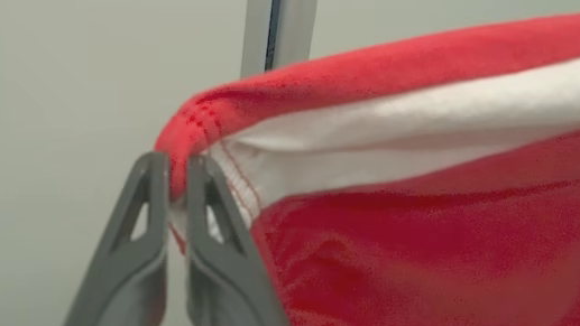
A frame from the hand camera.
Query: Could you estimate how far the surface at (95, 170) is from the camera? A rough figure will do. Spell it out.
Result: Fifty-five centimetres.
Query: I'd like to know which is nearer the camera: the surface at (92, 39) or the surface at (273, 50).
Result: The surface at (92, 39).
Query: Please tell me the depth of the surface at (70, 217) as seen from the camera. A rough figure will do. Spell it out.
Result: Fifty-six centimetres.
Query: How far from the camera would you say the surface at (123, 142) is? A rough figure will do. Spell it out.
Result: Fifty-five centimetres.
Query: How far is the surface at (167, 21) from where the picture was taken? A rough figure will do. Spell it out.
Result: Fifty-three centimetres.
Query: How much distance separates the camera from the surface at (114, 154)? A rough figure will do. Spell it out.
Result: Fifty-five centimetres.
